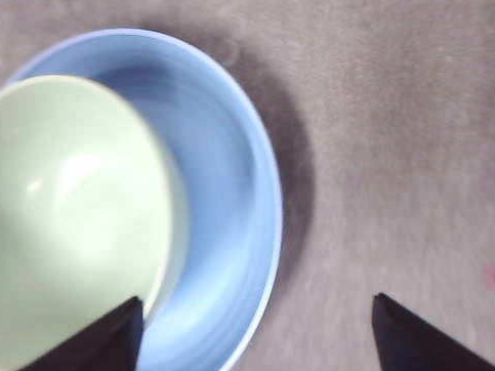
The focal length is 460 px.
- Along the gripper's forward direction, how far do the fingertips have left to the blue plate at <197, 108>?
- approximately 14.8 cm
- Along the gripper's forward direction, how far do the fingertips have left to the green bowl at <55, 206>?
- approximately 15.6 cm
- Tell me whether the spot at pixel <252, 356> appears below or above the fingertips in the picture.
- below
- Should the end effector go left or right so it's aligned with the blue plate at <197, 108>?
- left
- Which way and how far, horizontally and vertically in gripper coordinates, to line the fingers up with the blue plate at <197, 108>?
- left 3.3 cm / up 2.8 cm
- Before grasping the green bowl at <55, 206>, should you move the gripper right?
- no
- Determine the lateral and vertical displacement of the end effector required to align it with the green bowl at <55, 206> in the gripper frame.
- left 12.2 cm / down 3.3 cm
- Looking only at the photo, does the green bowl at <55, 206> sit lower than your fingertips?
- no
